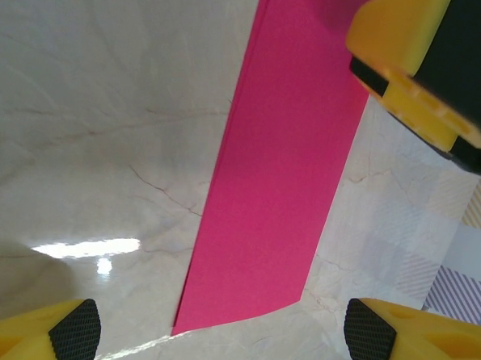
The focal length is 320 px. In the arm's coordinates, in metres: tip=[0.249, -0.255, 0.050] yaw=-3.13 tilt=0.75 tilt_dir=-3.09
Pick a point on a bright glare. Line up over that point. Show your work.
Bright glare: at (120, 245)
Spot straight below the gripper: (158, 264)
Gap right in the picture ≈ -0.013 m
Gap up in the picture ≈ 0.014 m
Picture right, in the arm's axes = (cos(yaw), sin(yaw)) = (cos(-3.13), sin(-3.13)) = (-1.000, -0.012)
Picture up, in the arm's axes = (-sin(yaw), cos(yaw)) = (0.012, -1.000)
Move = gap right · picture right + gap up · picture up = -0.013 · (-1.000, -0.012) + 0.014 · (0.012, -1.000) = (0.013, -0.014) m
New position = tip + move = (0.249, -0.255) + (0.013, -0.014) = (0.262, -0.269) m
Length of the move = √(0.013² + (-0.014)²) = 0.019 m
Lined up before moving (within 0.02 m)? 0.019 < 0.02, so yes
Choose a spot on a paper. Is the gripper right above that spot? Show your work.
Paper: at (299, 102)
Spot straight below the gripper: (158, 264)
Gap right in the picture ≈ 0.075 m
Gap up in the picture ≈ 0.050 m
Picture right, in the arm's axes = (cos(yaw), sin(yaw)) = (cos(-3.13), sin(-3.13)) = (-1.000, -0.012)
Picture up, in the arm's axes = (-sin(yaw), cos(yaw)) = (0.012, -1.000)
Move = gap right · picture right + gap up · picture up = 0.075 · (-1.000, -0.012) + 0.050 · (0.012, -1.000) = (-0.074, -0.051) m
New position = tip + move = (0.249, -0.255) + (-0.074, -0.051) = (0.175, -0.306) m
Length of the move = √((-0.074)² + (-0.051)²) = 0.090 m
Lined up (within 0.02 m)? 0.090 ≥ 0.02, so no
